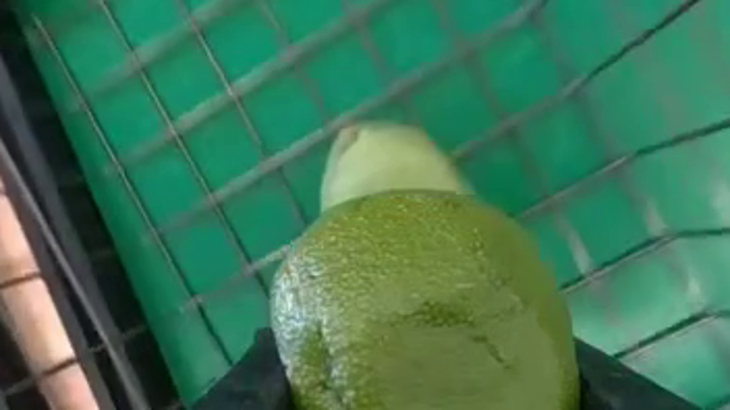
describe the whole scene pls A round green fruit, probably a lime, fills the lower middle of the view, with dark gripper parts on either side of it. A paler green object is partly hidden behind it. Behind them is a green surface crossed by dark wire mesh, with a black edge and something pinkish-tan at the left.
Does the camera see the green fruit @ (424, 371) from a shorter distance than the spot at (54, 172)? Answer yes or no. Yes.
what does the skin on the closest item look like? It's dimpled and glossy, with a few darker creases and marks.
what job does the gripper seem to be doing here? Picking or placing green fruit
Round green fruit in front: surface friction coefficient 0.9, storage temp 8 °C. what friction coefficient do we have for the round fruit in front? The friction coefficient given for it is 0.9.
